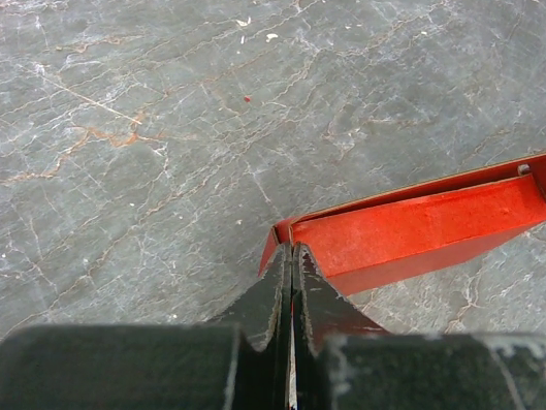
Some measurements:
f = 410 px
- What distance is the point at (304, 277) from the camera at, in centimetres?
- 11.1 centimetres.
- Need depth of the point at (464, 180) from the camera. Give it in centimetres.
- 17.8 centimetres.
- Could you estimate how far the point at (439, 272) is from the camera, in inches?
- 9.5 inches.
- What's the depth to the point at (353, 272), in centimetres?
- 16.1 centimetres.
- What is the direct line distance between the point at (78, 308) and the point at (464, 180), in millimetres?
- 201 millimetres.
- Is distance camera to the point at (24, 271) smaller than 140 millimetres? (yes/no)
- No.
